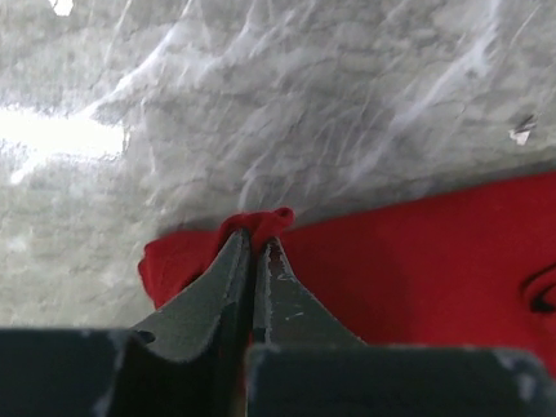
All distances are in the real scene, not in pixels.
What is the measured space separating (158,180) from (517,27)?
0.14 meters

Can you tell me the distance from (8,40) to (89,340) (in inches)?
6.25

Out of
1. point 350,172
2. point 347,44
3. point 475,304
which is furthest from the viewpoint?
point 475,304

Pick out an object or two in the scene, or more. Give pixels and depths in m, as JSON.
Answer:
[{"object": "shirt", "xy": [461, 261], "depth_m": 0.215}]

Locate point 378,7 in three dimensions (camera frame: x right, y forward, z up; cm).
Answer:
(3.5, 17.2, 7.0)

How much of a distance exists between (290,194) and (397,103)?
5.4 cm

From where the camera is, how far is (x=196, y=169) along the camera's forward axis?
19.0cm

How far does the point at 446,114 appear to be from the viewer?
19.4cm

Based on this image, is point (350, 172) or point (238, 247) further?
point (350, 172)

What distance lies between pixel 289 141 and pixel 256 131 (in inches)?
0.53

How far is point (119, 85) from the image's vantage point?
171 millimetres

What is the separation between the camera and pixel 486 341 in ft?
0.76

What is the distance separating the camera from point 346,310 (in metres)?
0.22

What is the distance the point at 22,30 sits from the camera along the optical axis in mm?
159

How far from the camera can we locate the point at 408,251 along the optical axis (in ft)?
0.70

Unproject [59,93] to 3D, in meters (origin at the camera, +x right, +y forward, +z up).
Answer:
(-0.074, 0.170, 0.039)

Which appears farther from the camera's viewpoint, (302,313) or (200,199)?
(200,199)

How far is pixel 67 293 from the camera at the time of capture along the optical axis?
20.6 centimetres
